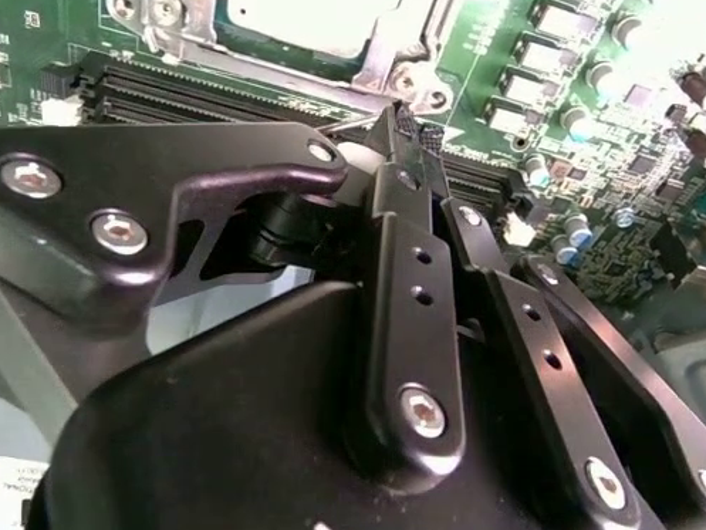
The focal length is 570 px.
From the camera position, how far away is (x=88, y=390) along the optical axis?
0.220 feet

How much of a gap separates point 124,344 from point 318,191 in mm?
54

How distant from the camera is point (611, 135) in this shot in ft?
0.598

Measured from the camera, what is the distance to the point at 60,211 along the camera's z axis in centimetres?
7.2

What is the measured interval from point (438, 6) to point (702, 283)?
129 millimetres

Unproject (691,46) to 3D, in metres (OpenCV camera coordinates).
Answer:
(0.099, -0.064, 0.162)

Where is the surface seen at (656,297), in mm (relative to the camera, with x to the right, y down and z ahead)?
(122, 13, 224)

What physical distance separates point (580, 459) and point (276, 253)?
69 millimetres

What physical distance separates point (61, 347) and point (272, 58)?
0.119 meters

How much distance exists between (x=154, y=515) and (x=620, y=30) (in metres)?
0.166

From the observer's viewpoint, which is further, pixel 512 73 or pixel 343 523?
pixel 512 73

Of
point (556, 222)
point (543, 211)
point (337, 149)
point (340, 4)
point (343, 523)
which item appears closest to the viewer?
point (343, 523)

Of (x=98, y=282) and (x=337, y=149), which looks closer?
(x=98, y=282)

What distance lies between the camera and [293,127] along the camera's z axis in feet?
0.398

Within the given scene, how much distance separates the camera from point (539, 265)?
0.134 m

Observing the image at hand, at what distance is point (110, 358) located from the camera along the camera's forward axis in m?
0.072

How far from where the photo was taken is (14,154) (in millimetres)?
75

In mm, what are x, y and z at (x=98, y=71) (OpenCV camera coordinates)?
(-73, -56, 162)

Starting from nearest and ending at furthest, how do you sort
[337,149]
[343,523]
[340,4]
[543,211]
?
[343,523], [337,149], [340,4], [543,211]

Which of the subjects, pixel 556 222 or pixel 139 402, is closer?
pixel 139 402

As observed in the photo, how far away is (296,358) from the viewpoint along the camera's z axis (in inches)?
3.06

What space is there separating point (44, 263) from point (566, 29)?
0.473ft

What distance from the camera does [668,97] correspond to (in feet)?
0.568
